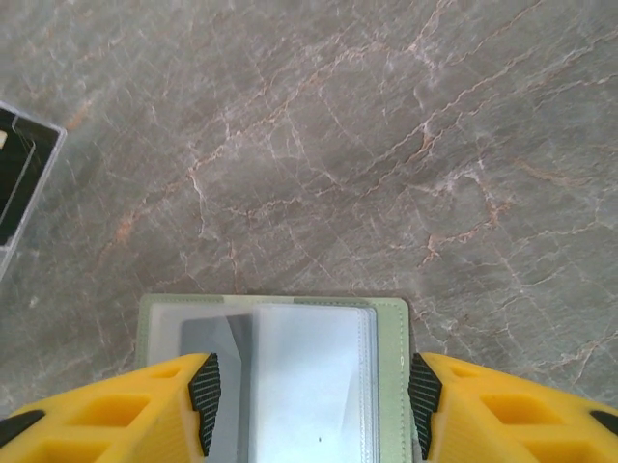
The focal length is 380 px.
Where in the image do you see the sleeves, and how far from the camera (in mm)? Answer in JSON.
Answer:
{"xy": [309, 357], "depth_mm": 189}

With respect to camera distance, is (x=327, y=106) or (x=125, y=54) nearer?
(x=327, y=106)

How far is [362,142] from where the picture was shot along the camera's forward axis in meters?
0.198

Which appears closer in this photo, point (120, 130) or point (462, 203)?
point (462, 203)

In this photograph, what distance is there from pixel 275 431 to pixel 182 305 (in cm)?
8.7

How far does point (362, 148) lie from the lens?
0.198 meters

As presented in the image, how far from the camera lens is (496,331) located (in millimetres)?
166

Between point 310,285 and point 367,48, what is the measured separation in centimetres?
13.2

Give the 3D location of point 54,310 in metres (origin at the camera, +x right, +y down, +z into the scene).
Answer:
(-0.179, 0.057, 0.258)

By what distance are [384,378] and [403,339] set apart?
0.021 meters

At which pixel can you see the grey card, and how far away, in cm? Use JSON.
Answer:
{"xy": [208, 338], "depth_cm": 20.9}

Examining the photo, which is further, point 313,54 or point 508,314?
point 313,54

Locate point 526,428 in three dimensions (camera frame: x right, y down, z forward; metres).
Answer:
(0.033, 0.031, 0.058)

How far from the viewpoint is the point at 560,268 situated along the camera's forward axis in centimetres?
16.0

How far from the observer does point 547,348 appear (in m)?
0.158

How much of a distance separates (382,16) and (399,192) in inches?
3.87

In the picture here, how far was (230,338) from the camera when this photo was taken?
204mm

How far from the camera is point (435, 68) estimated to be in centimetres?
19.0

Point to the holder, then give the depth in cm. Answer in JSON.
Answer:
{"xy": [391, 367], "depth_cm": 17.8}

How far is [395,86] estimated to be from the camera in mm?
196
